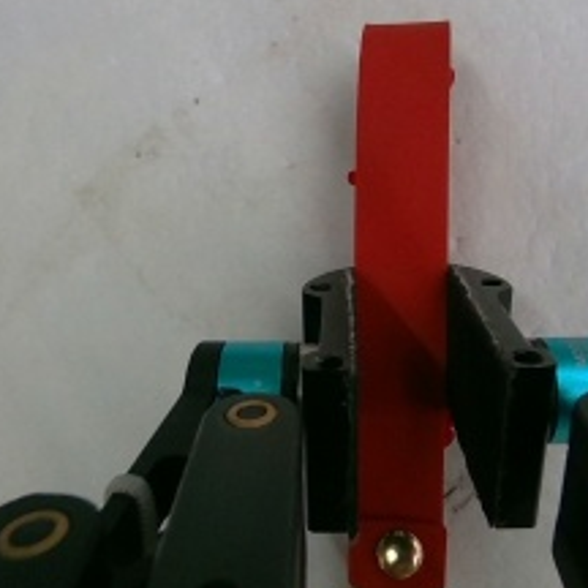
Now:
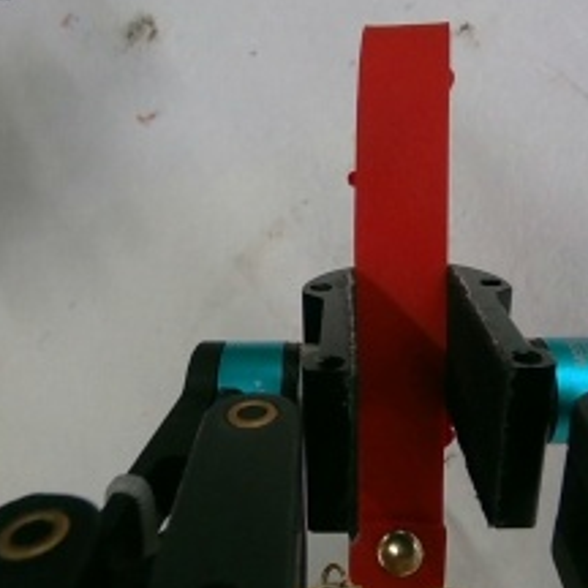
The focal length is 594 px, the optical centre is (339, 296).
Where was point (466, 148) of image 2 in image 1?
[473, 31]
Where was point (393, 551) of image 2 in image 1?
moved
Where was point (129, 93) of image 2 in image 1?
out of view
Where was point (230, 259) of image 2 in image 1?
[77, 190]
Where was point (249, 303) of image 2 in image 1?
[111, 268]
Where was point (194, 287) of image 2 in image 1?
[16, 233]
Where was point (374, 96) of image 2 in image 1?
moved
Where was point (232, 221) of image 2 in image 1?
[80, 123]
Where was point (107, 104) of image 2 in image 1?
out of view
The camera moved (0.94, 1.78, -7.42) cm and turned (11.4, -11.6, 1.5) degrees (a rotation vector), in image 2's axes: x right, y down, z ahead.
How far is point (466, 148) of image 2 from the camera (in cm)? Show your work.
Match in image 1: (473, 31)
Lens distortion: small
Corrected for the turn = (473, 31) rotated by (-11.4, 11.6, -1.5) degrees = (588, 146)
Disparity in x = 588 − 466 = 122 px
Pixels from centre = 588 − 339 = 249 px
Depth = (focal length × move right − pixels from centre × move ahead) / disparity = (594 × 0.94 − 249 × (-7.42)) / 122 = (558.36 − (-1847.58)) / 122 = 2405.94 / 122 = 19.7 cm
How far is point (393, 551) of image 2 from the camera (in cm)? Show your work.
Match in image 1: it moved, so can't triangulate
Depth ≈ 10.0 cm
